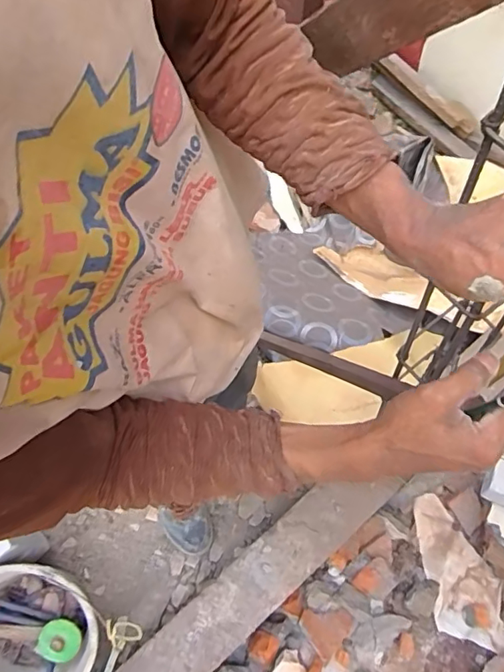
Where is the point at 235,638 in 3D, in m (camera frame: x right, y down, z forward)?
(-0.032, 0.622, 1.085)

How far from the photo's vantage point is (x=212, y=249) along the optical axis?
405 mm

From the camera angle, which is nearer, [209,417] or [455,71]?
[209,417]

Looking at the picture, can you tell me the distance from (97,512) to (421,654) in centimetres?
82.7

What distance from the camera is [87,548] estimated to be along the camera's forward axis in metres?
1.272

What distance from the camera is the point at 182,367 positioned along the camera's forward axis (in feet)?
1.480

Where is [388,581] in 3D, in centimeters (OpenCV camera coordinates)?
(30.8, 55.1, 116.5)

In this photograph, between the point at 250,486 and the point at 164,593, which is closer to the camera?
the point at 250,486

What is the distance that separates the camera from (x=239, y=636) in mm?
1084

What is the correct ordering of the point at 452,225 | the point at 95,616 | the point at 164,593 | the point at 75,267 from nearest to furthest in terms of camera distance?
the point at 75,267 < the point at 452,225 < the point at 95,616 < the point at 164,593

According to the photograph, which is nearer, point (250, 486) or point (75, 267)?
point (75, 267)

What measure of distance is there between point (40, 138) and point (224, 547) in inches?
47.94

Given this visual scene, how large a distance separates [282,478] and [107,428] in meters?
0.137

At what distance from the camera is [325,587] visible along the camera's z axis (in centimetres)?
122.0

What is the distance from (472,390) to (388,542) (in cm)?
102.6

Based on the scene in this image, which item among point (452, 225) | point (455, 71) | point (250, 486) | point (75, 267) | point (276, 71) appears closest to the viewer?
point (75, 267)

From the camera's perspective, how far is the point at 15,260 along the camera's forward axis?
242mm

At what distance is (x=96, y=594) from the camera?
4.033 feet

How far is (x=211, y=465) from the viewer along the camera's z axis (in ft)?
1.331

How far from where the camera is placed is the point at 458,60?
146.4cm

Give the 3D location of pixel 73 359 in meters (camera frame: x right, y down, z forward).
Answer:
(-0.101, 0.013, 0.304)

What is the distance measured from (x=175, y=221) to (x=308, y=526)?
37.74 inches

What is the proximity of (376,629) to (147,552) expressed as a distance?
1.851ft
